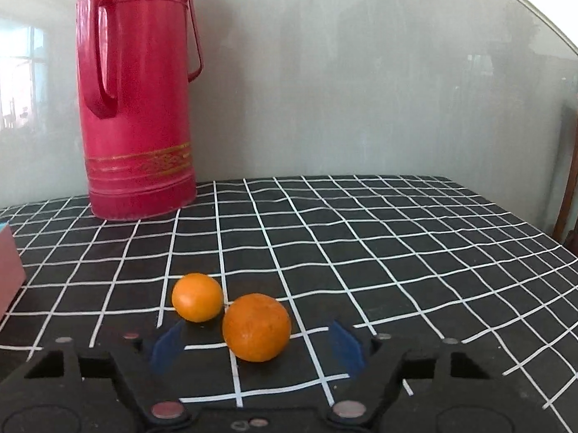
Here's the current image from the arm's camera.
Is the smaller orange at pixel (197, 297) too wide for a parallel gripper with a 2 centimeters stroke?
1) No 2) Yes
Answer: 2) Yes
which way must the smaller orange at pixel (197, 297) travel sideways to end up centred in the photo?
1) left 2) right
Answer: 2) right
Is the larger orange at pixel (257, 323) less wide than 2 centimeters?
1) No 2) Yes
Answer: 1) No
